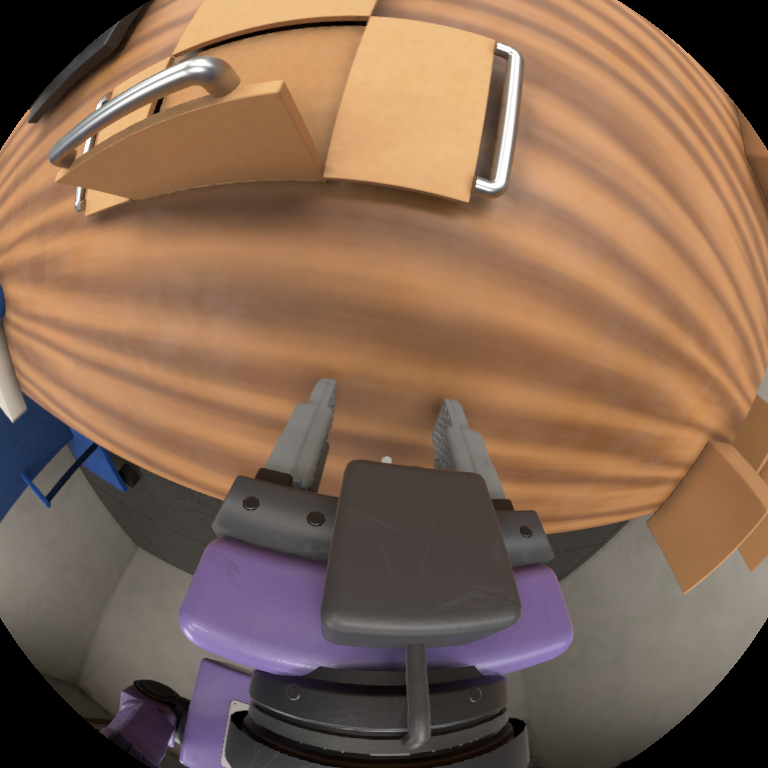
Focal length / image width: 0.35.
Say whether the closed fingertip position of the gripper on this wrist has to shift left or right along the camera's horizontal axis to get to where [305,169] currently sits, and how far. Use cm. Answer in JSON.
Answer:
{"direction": "left", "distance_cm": 3.7}

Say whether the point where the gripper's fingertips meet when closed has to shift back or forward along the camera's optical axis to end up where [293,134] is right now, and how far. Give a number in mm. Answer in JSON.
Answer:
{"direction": "back", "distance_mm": 96}

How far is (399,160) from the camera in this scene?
94mm

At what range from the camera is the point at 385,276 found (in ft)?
0.45

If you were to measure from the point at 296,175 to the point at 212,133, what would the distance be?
0.05 meters

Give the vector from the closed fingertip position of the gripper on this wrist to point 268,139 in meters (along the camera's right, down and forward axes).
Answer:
(-0.043, -0.103, -0.094)

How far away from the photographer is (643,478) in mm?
224

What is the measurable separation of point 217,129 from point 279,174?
48 mm

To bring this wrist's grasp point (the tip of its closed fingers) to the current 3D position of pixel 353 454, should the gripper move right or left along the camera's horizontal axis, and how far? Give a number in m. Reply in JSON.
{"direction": "left", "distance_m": 0.024}

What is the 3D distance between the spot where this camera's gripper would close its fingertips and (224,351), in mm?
114

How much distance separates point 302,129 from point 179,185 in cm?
9.5

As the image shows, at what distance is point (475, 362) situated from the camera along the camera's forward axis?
0.16 m

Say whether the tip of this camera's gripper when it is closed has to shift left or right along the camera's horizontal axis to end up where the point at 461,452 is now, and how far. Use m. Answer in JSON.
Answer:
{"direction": "right", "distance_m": 0.032}

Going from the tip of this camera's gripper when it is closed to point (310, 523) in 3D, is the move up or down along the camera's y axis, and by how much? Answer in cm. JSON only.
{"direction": "down", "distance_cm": 2.0}

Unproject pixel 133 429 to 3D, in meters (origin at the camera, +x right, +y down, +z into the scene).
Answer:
(-0.268, 0.049, 0.199)

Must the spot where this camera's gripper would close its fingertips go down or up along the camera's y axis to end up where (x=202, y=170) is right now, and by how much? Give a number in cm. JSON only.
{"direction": "up", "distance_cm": 11.8}

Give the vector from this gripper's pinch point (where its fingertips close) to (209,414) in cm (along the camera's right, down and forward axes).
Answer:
(-14.0, 0.9, 2.5)

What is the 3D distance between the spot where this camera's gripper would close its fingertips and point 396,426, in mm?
28

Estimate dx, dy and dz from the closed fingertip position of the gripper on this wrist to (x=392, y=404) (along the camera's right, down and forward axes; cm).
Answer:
(0.4, -0.2, 1.6)

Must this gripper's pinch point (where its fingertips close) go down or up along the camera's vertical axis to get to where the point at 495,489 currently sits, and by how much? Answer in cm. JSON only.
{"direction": "down", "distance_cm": 2.6}
